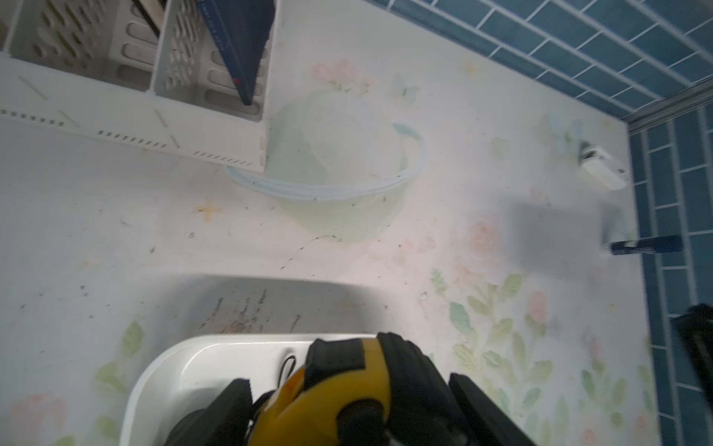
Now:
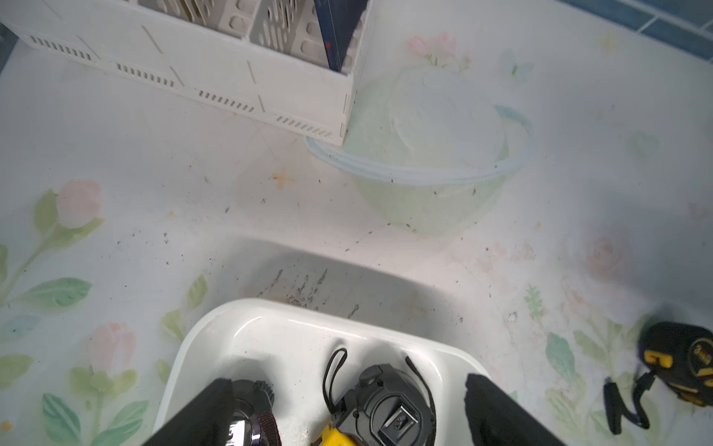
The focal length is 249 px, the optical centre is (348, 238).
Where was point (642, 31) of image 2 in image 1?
[491, 57]
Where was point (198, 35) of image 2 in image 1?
[94, 88]
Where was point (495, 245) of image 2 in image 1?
[405, 241]
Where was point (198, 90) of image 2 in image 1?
[96, 130]
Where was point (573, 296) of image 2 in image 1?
[464, 270]
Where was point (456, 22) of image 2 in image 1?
[355, 50]
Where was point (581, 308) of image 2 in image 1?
[470, 278]
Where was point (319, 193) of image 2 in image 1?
[249, 219]
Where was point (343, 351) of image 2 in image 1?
[292, 358]
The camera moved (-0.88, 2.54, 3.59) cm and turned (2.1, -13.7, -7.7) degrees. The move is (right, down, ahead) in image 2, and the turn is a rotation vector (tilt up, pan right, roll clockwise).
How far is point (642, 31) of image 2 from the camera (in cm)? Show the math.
Same point in image 1: (491, 57)
Lens distortion: small, but non-square pixels can throw off triangulation
Depth ≈ 36.8 cm
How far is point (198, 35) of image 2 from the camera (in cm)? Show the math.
Same point in image 1: (94, 88)
Lens distortion: small, but non-square pixels can throw off triangulation
Depth ≈ 18.1 cm
